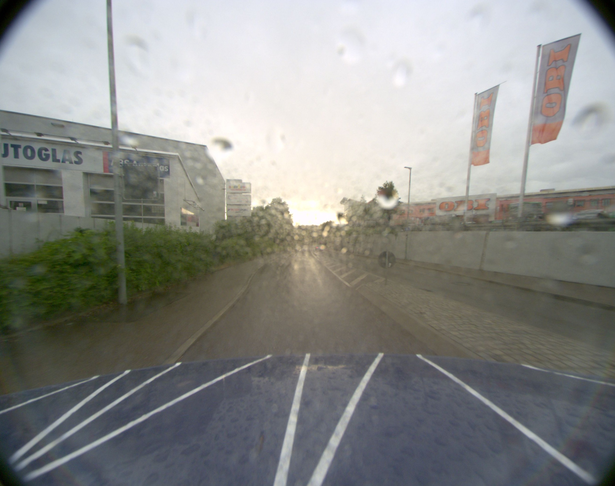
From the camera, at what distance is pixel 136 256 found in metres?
5.94

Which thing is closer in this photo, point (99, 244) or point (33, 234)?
point (33, 234)

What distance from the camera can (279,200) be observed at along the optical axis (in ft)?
199

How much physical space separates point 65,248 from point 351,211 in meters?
43.9

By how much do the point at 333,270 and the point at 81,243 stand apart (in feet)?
37.3

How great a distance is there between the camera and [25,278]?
3.49 metres

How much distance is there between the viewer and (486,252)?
38.4 ft

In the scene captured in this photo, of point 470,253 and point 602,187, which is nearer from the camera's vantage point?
point 470,253

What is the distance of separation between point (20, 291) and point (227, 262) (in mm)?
11709

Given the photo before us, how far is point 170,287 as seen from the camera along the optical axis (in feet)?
24.3

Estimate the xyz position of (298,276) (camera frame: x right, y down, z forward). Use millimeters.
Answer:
(-564, 1678, 11556)

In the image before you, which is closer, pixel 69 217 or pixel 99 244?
pixel 99 244

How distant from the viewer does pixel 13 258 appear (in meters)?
3.87

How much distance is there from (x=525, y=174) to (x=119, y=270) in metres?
16.3

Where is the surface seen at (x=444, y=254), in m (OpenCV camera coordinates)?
(9.34, 0.60, 14.83)

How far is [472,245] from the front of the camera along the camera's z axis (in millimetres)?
12659

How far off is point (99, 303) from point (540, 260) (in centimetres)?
1513

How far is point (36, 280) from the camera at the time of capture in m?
3.58

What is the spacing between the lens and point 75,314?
430cm

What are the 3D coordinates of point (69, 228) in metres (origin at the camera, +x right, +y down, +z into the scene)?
(-5.57, -0.39, 5.02)

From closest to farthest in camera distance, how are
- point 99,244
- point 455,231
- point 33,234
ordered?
point 33,234
point 99,244
point 455,231

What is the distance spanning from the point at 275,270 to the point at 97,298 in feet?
32.4

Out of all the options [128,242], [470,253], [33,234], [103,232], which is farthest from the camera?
[470,253]
